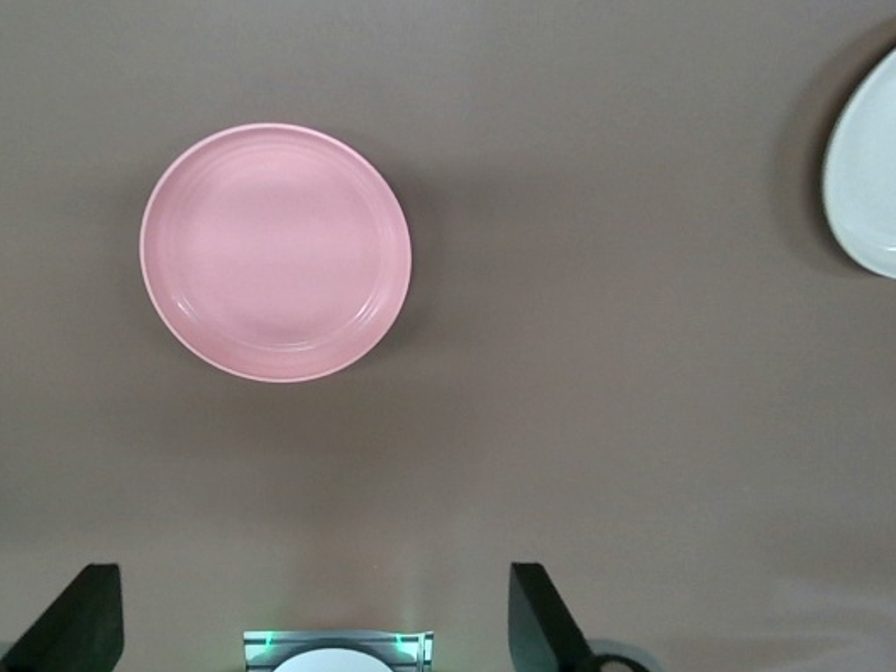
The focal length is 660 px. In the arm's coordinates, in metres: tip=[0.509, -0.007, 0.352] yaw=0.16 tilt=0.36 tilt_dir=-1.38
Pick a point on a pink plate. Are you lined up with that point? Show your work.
Pink plate: at (276, 241)
Going straight down, the gripper lands at: (337, 205)
Offset right in the picture ≈ -0.048 m
Offset up in the picture ≈ -0.028 m
Picture right, in the arm's axes = (cos(yaw), sin(yaw)) = (cos(0.16), sin(0.16)) = (0.987, 0.159)
Picture up, in the arm's axes = (-sin(yaw), cos(yaw)) = (-0.159, 0.987)
Move = offset right * picture right + offset up * picture up = -0.048 * (0.987, 0.159) + (-0.028) * (-0.159, 0.987) = (-0.043, -0.035) m
New position = tip + move = (0.509, -0.007) + (-0.043, -0.035) = (0.466, -0.042) m
Length of the move = sqrt((-0.043)^2 + (-0.035)^2) = 0.055 m
Lined up (within 0.02 m)? 0.055 >= 0.02, so no
